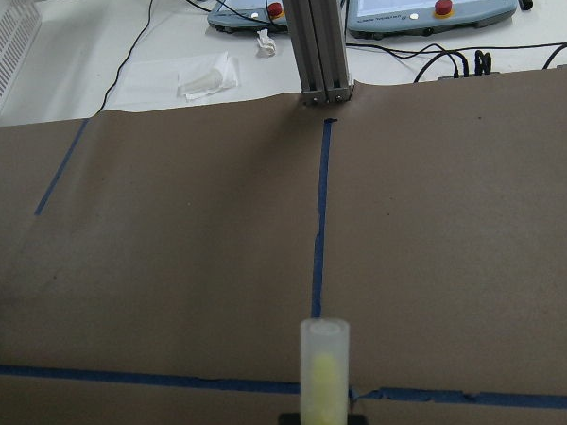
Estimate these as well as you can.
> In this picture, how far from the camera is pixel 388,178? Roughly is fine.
About 20 inches
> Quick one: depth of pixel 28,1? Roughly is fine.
About 45 inches
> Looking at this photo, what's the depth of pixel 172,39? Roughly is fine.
About 40 inches
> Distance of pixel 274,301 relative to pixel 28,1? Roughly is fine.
About 46 inches
